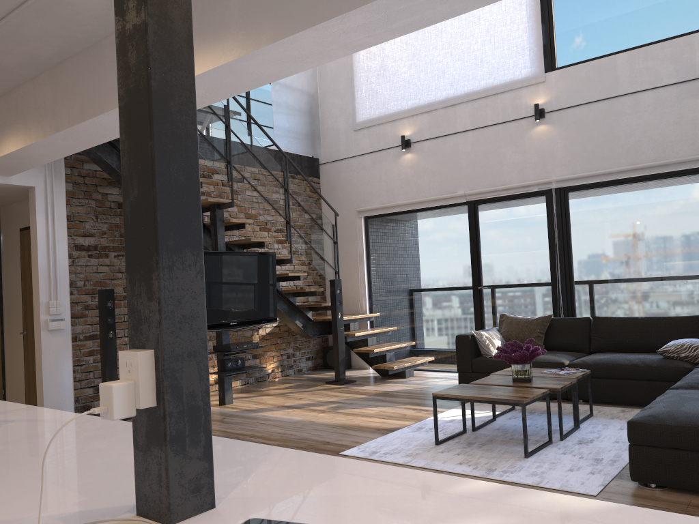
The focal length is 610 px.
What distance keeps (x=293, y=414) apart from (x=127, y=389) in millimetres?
4494

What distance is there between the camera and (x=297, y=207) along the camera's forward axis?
265 inches

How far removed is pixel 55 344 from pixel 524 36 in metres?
5.77

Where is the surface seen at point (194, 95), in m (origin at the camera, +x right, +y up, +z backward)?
(-0.28, 0.32, -1.11)

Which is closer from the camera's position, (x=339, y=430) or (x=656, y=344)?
(x=339, y=430)

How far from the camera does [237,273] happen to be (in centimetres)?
600

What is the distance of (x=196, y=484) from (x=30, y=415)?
1.34m

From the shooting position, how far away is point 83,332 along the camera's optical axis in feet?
18.8

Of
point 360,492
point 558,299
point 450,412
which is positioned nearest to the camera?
point 360,492

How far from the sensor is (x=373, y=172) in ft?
26.2

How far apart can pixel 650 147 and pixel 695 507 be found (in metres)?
4.13

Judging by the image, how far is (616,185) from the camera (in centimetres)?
618

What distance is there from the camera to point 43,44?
3.66 meters

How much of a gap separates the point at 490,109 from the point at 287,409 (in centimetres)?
405

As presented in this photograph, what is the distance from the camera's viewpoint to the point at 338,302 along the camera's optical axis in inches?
276

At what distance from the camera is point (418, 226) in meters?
7.65

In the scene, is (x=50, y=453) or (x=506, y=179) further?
(x=506, y=179)

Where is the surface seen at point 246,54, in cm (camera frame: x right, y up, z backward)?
(-49, 103, -287)

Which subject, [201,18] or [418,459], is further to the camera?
[418,459]

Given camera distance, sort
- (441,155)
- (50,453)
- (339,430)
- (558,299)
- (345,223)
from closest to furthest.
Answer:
(50,453) → (339,430) → (558,299) → (441,155) → (345,223)

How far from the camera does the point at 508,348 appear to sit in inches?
175

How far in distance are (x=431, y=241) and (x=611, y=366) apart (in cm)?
300

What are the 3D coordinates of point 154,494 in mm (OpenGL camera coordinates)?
(-334, -383, -1038)
